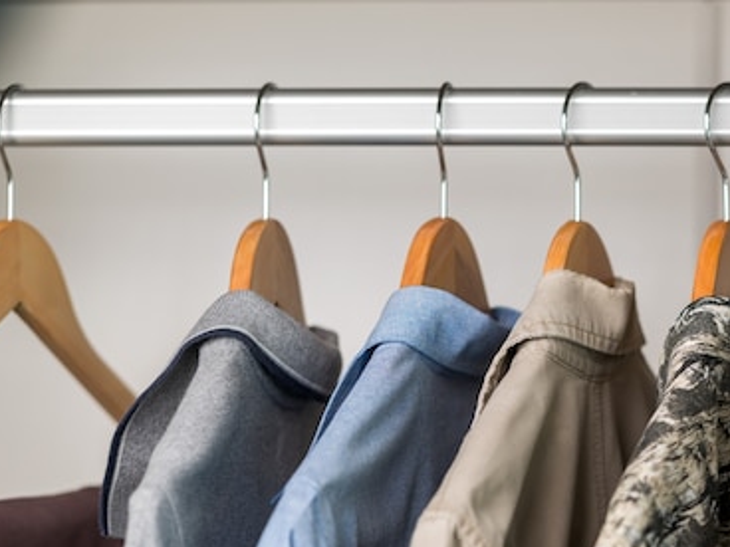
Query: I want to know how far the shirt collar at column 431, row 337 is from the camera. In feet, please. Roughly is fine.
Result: Somewhere near 4 feet.
